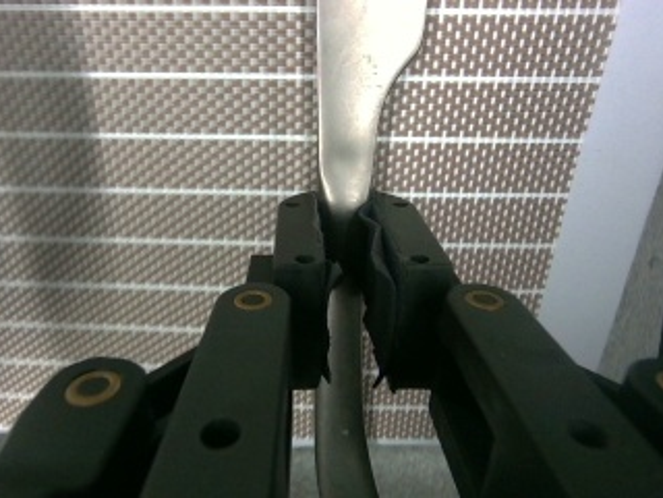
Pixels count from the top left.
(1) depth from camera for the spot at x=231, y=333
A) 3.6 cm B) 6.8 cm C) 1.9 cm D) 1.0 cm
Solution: B)
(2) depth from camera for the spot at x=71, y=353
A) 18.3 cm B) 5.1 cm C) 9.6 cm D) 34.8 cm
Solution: A)
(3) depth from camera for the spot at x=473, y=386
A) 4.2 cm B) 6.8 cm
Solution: B)
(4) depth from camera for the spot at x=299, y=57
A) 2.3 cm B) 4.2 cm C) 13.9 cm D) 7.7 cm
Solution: C)
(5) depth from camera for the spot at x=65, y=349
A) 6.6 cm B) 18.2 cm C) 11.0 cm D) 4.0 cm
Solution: B)
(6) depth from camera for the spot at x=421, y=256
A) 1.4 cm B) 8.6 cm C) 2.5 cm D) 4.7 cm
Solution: B)
